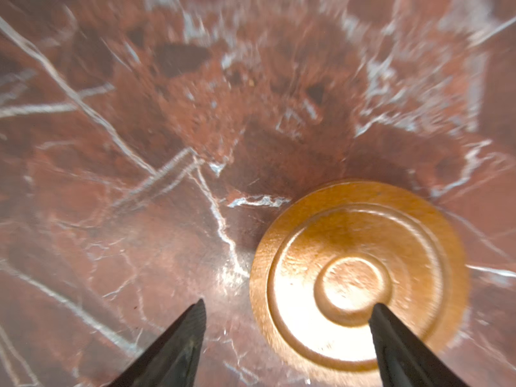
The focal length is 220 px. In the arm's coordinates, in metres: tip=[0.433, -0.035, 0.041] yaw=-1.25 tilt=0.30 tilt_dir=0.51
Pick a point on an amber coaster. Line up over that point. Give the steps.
Amber coaster: at (357, 278)
Spot straight below the gripper: (287, 288)
Gap right in the picture ≈ 0.036 m
Gap up in the picture ≈ 0.006 m
Picture right, in the arm's axes = (cos(yaw), sin(yaw)) = (cos(-1.25), sin(-1.25)) = (0.315, -0.949)
Picture up, in the arm's axes = (-sin(yaw), cos(yaw)) = (0.949, 0.315)
Move = gap right × picture right + gap up × picture up = 0.036 × (0.315, -0.949) + 0.006 × (0.949, 0.315) = (0.017, -0.032) m
Target = tip + move = (0.433, -0.035) + (0.017, -0.032) = (0.450, -0.067) m
Length of the move = √(0.017² + (-0.032)²) = 0.036 m
Lined up before the move (within 0.02 m)? 0.036 ≥ 0.02, so no
